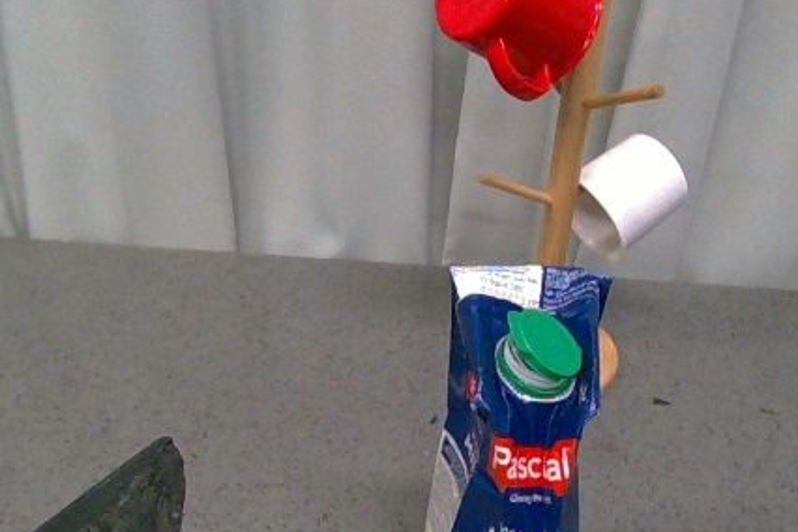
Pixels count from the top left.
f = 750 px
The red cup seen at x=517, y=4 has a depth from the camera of 0.39 m.
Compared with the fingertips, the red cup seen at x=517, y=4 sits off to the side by 0.04 m right.
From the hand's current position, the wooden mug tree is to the right.
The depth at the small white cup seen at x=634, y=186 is 0.51 m.
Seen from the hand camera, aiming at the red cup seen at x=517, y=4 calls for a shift up.
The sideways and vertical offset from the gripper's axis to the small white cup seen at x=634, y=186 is 0.14 m right and 0.10 m down.
